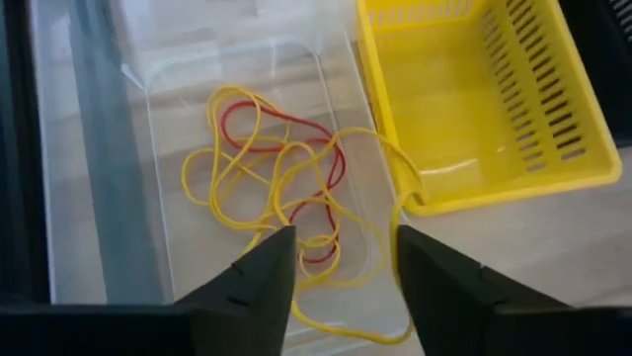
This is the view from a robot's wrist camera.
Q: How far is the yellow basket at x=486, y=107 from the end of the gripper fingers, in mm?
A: 167
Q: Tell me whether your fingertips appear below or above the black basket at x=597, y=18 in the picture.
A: below
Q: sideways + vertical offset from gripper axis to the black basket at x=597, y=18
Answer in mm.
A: 203 to the right and 90 up
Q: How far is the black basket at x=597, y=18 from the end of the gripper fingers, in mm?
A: 282
